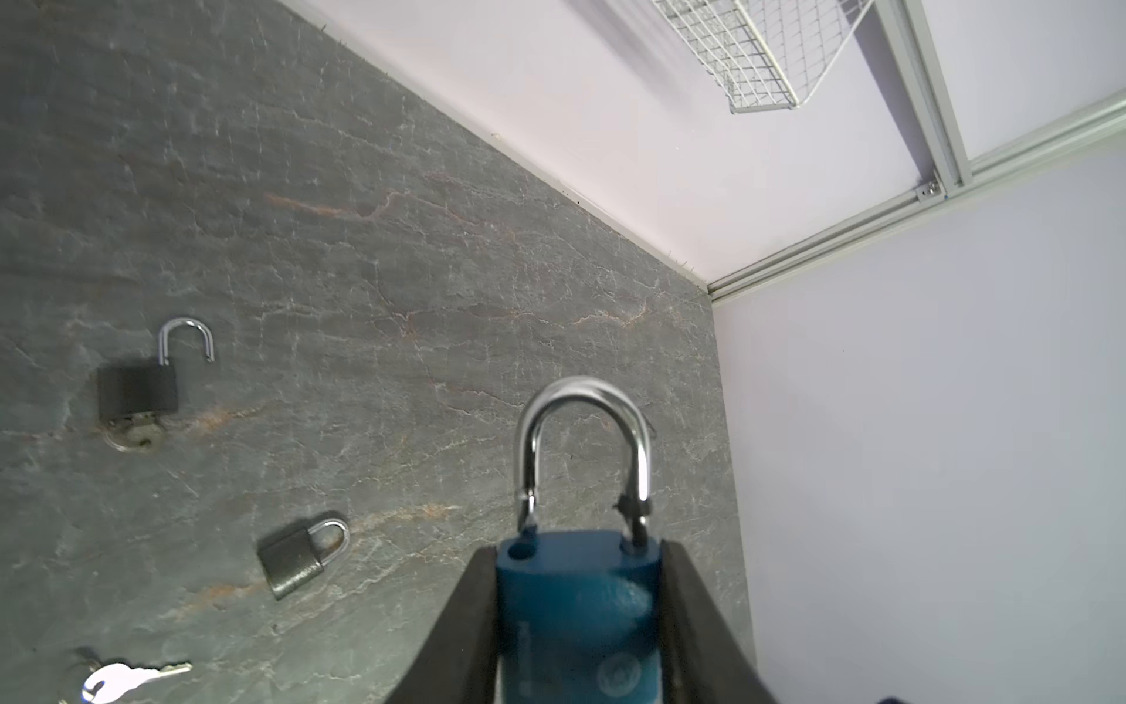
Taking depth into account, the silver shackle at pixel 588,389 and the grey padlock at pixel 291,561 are 27.9 cm apart.
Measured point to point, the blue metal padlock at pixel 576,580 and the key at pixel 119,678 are 29.8 cm apart.
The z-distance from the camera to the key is 20.9 cm.
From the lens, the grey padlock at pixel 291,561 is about 25.8 cm away.
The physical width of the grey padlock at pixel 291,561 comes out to 3.1 cm.
